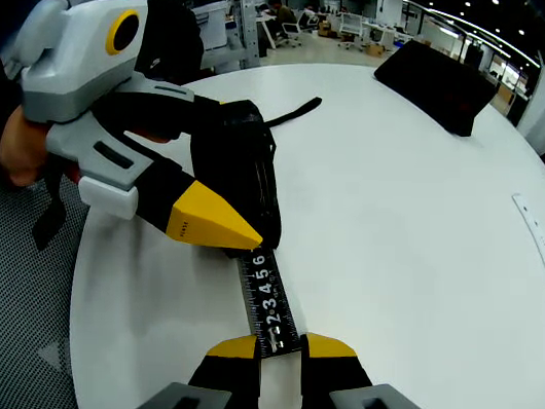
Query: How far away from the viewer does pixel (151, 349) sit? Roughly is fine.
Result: 11cm
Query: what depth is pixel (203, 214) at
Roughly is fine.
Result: 11cm
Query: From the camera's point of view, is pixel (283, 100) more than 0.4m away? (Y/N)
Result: N
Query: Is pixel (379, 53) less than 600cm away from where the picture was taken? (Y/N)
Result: Y
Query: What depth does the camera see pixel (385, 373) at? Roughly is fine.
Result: 9cm
